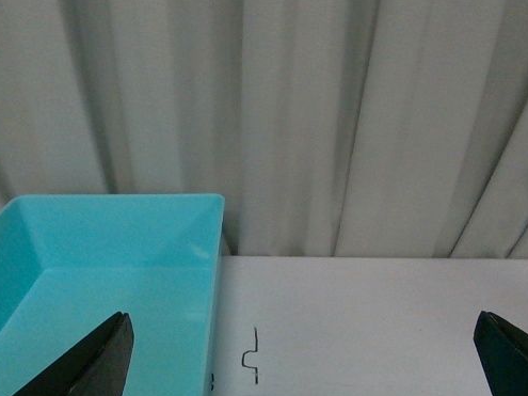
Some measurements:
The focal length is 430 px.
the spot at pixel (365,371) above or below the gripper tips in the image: Below.
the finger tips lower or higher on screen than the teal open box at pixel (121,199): Lower.
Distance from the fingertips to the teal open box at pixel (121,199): 42 centimetres.
